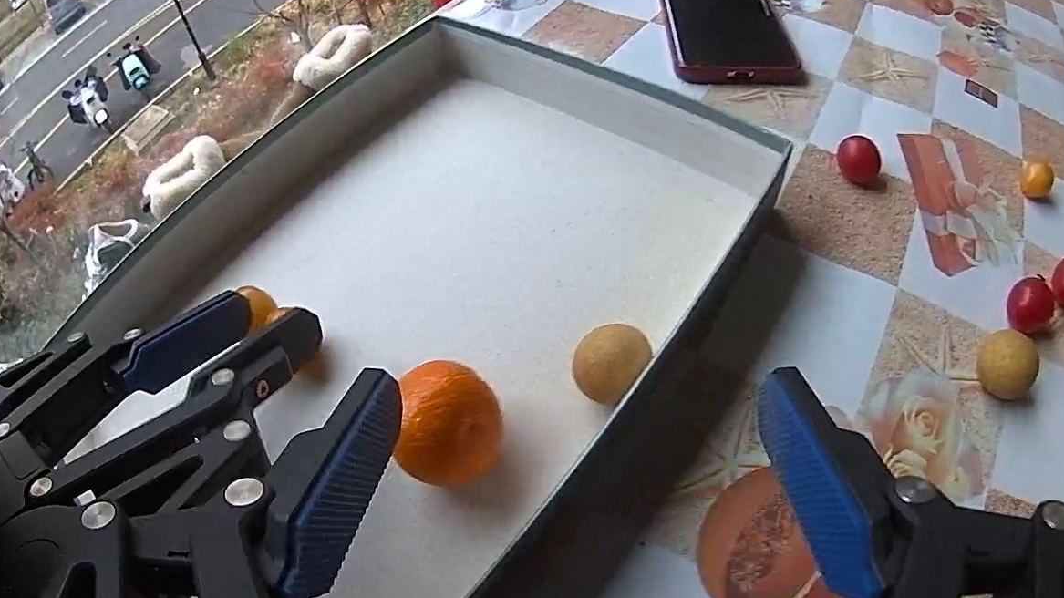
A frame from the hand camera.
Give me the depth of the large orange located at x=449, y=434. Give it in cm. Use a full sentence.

From where the picture was taken, the large orange located at x=449, y=434 is about 14.7 cm away.

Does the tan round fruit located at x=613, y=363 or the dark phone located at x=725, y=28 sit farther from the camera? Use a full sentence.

In this photo, of the tan round fruit located at x=613, y=363 and the dark phone located at x=725, y=28, the more distant one is the dark phone.

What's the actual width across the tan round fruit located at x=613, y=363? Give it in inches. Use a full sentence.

The span of the tan round fruit located at x=613, y=363 from edge to edge is 0.9 in.

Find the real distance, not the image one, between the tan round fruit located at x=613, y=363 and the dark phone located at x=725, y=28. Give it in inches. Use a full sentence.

The dark phone located at x=725, y=28 lies at a distance from the tan round fruit located at x=613, y=363 of about 9.4 in.

